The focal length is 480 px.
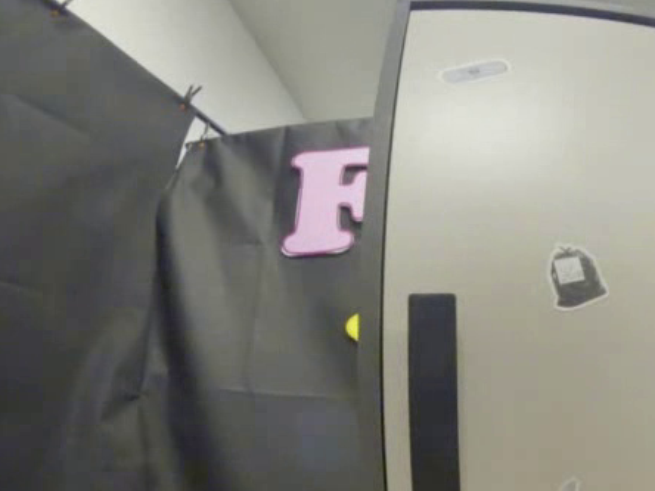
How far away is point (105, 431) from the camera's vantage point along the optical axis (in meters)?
1.002

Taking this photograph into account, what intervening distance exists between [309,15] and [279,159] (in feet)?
5.159

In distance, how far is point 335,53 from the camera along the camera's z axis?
9.196 feet

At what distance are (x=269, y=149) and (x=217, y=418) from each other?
3.051ft

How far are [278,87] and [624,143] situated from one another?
2980 mm

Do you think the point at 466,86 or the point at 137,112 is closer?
the point at 466,86

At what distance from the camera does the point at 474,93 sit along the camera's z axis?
0.412 m

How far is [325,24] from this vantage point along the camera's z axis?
100.63 inches

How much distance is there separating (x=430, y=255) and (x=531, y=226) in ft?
0.279

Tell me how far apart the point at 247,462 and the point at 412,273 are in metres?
0.915

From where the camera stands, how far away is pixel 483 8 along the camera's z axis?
47.0 centimetres

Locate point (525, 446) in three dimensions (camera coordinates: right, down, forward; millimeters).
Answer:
(134, 161, 283)

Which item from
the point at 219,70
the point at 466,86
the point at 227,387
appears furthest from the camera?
the point at 219,70

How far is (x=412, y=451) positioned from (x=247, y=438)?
2.887 feet

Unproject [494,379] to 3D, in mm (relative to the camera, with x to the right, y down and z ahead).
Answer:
(117, 108, 307)

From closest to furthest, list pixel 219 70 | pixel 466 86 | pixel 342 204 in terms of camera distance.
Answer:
pixel 466 86, pixel 342 204, pixel 219 70

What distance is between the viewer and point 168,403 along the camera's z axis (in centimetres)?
114.1

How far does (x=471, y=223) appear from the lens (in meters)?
0.359

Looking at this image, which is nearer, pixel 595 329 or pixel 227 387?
pixel 595 329

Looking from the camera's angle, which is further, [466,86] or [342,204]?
[342,204]

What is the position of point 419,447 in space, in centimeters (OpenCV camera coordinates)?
(5.8, 15.9, 29.7)

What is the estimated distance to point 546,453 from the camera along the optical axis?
276 mm

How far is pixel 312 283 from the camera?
1247 millimetres
